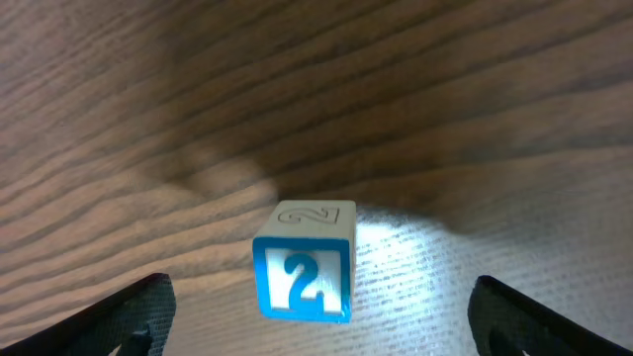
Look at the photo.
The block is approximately 3.0 cm in width.
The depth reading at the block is 9.3 cm.
